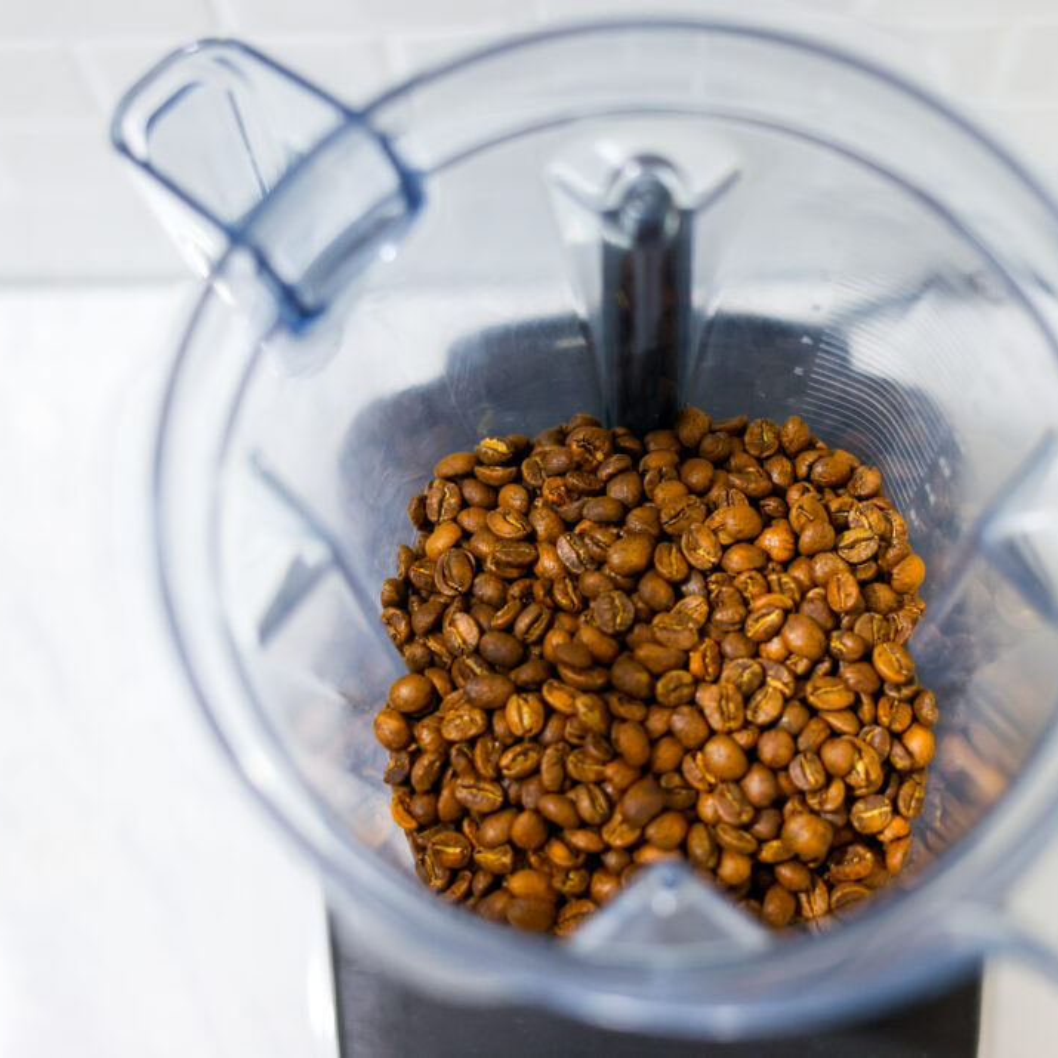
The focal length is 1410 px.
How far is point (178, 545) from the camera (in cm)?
22.2
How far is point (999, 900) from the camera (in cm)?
20.1
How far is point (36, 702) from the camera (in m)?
0.323
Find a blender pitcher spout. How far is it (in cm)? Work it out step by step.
Location: (261, 170)
Opposite edges: (130, 88), (382, 246)
Apparent span = sqrt((382 - 130)^2 + (246 - 88)^2) = 297 px
True span ≈ 4.9 cm
Depth = focal length * true span / apparent span = 1410 * 4.9 / 297 = 23.3 cm
